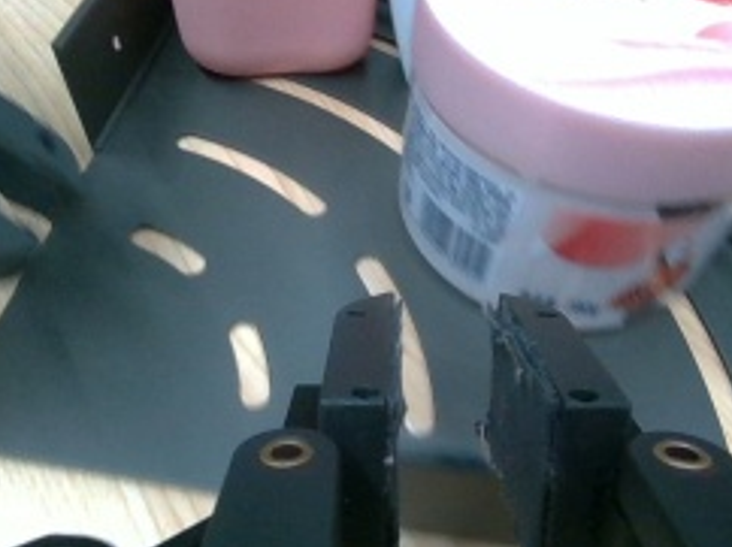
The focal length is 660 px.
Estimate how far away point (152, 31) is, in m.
0.227
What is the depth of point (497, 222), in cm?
15.3
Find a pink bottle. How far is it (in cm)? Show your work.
Pixel: (270, 13)
Edges: (176, 18), (373, 18)
Apparent size = 373 - 176 = 197 px
Actual size ≈ 6.2 cm
Distance from the camera = focal length × actual size / apparent size = 660 × 6.2 / 197 = 20.8 cm
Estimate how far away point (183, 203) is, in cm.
19.5
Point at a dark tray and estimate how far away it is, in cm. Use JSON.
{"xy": [98, 391], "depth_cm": 15.9}
